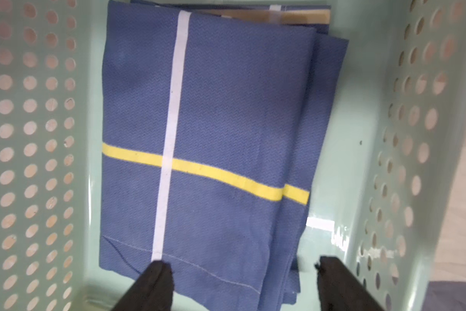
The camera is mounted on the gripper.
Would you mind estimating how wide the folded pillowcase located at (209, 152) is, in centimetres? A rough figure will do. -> 16 cm.
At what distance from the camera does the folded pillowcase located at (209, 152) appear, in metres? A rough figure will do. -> 0.18 m.
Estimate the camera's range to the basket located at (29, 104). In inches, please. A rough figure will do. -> 7 in.
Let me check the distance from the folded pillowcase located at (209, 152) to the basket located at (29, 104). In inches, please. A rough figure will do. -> 5 in.
